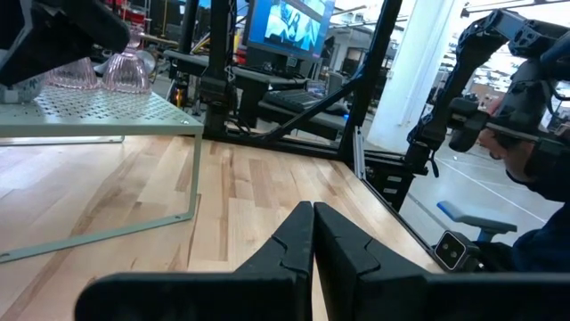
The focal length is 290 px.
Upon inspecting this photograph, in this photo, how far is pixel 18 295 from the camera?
21.3 centimetres

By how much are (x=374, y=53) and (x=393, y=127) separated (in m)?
3.04

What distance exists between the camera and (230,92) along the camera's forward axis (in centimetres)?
66.9

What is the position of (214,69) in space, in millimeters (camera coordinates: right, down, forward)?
(-162, -208, 637)

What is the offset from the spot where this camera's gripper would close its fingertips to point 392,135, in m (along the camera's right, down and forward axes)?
(1.283, -0.364, 3.443)

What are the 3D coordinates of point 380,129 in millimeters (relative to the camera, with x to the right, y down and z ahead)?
(1163, -415, 3595)

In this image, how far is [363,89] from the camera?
0.73 meters

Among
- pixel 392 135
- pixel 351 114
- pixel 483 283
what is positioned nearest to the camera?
pixel 483 283

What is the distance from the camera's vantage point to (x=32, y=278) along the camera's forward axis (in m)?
0.23

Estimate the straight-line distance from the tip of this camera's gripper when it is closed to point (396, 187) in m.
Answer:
0.78

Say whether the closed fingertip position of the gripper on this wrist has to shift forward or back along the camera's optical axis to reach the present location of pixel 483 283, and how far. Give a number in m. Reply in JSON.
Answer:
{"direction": "back", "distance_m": 0.074}

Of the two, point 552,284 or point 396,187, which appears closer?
point 552,284

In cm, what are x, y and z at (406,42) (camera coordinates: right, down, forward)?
(133.6, -135.3, 321.3)

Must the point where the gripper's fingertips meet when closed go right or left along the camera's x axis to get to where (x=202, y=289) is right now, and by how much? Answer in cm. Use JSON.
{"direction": "left", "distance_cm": 2.1}

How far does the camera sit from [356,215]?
47.3 centimetres

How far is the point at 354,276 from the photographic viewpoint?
61mm

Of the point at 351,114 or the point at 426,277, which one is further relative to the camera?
the point at 351,114

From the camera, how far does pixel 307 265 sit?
0.203ft

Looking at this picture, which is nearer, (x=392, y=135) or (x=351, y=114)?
(x=351, y=114)

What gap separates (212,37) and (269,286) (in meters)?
0.66

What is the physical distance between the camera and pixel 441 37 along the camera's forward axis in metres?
3.08

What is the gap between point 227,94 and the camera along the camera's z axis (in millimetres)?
666

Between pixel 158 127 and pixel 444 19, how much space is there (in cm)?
358.6

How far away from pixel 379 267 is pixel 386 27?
2.412 feet

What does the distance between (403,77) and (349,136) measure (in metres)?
2.96

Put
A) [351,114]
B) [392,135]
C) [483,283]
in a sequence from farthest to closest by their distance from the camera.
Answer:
[392,135] > [351,114] > [483,283]
